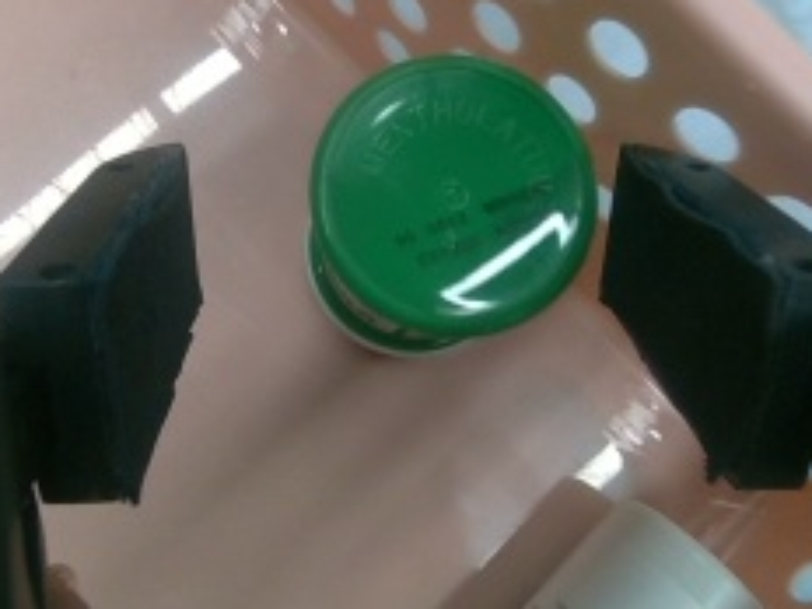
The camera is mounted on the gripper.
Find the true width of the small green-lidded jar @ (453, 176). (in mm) I'd put it at 38 millimeters.
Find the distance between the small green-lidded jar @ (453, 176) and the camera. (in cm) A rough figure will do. It's roughly 10 centimeters from the lens.
